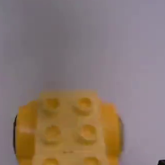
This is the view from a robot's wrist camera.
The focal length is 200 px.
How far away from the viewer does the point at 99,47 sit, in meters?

0.221 meters

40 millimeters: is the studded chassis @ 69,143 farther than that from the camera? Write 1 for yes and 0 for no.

1

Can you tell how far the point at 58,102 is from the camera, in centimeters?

10.5 centimeters

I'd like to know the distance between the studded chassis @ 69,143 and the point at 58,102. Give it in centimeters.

2.5 centimeters

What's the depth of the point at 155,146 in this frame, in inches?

5.5 inches

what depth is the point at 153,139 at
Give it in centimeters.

14.3 centimeters

